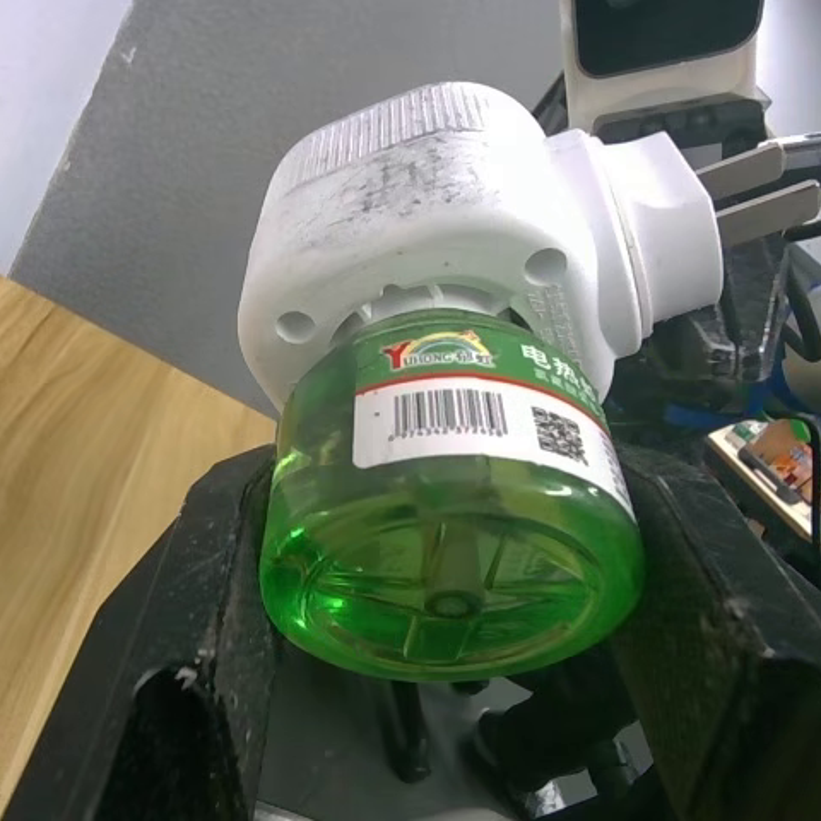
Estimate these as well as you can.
Q: Looking at this photo, what's the depth of the white printed label (millimeters)? Tell me briefly.
A: About 67 millimetres.
Q: Does the green liquid bottle at x=454, y=534 measure less than 18 millimetres from side to side? (Y/N)
A: N
Q: What's the straight distance from the white printed label at x=442, y=414 over to the green liquid bottle at x=454, y=534 (millimeters)? Answer in a sentence.
A: It comes to 12 millimetres.
